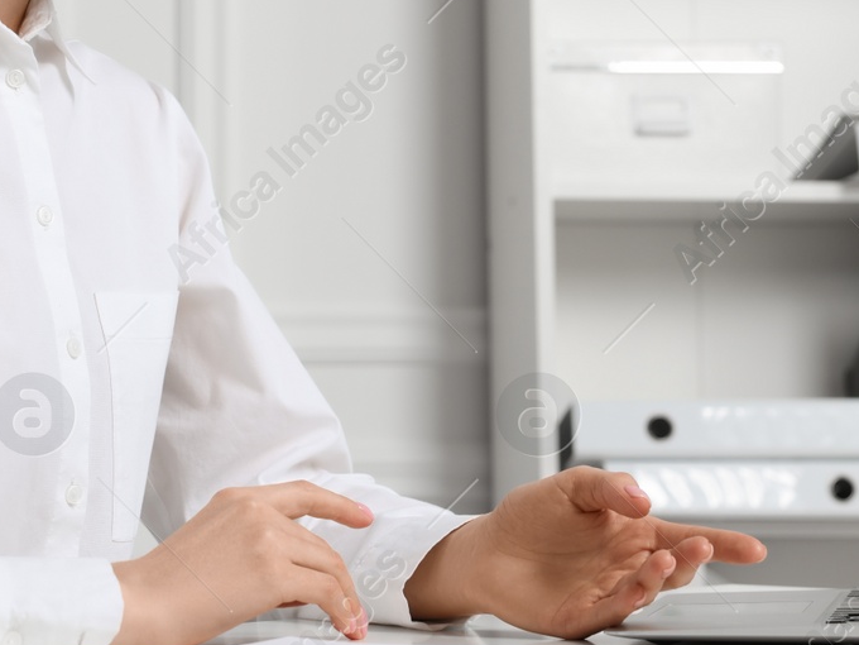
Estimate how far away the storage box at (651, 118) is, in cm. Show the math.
Opposite edges: (545, 107), (781, 112)
Actual size: about 31.3 cm
Size in pixels = sqrt((781 - 545)^2 + (112 - 107)^2) = 236 px
Focal length: about 1800 px
Distance = focal length * actual size / size in pixels = 1800 * 31.3 / 236 = 238.7 cm
